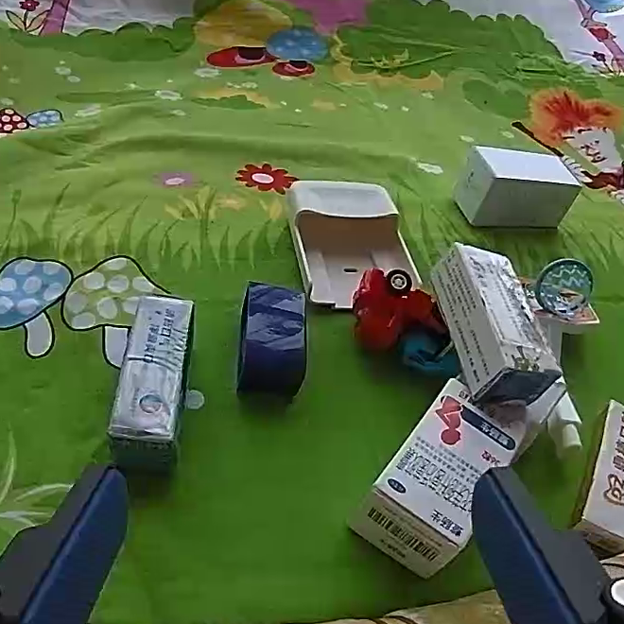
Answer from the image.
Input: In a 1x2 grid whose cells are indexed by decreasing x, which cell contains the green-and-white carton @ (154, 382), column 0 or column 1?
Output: Column 1.
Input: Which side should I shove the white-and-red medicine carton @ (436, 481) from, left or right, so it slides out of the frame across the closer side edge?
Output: Left.
